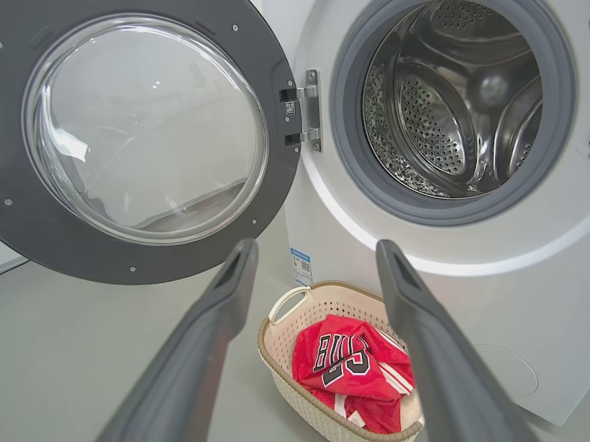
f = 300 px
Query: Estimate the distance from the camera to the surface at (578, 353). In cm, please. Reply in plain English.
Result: That's 34.4 cm.
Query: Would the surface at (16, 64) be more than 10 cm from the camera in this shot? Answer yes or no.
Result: Yes.
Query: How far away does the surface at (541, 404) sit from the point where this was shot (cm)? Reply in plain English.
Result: 40.8 cm or so.
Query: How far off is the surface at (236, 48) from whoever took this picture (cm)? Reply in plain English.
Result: That's 37.4 cm.
